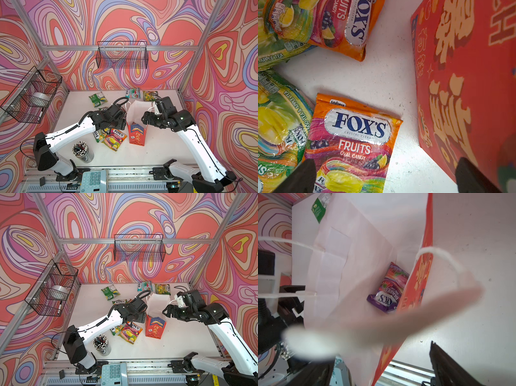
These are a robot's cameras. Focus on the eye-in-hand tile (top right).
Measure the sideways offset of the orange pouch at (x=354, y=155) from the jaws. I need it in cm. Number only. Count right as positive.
-3.7
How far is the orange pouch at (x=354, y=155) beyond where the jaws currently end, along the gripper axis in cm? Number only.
9.7
